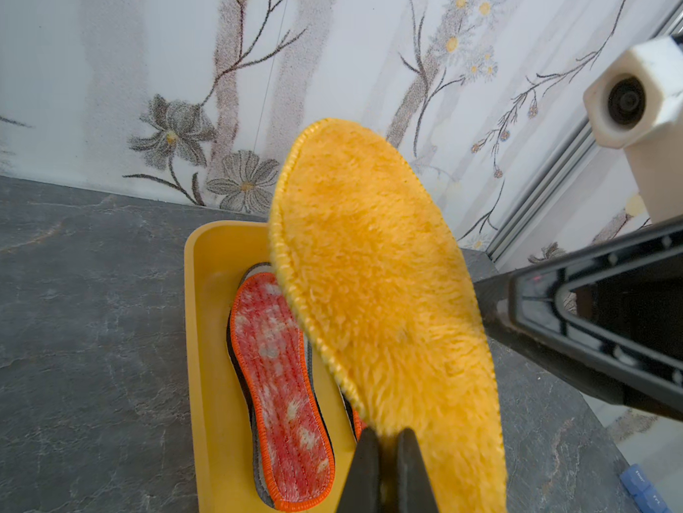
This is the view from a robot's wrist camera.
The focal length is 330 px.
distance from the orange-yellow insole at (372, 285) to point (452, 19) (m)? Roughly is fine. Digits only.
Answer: 0.49
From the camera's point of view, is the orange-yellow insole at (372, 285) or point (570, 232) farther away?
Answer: point (570, 232)
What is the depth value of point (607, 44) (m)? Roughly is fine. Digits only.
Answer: 0.52
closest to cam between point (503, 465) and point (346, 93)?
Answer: point (503, 465)
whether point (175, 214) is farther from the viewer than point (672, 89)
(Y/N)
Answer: Y
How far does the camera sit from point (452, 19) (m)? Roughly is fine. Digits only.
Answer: 0.45
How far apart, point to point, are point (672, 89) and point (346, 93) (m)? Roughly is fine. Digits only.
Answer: 0.43
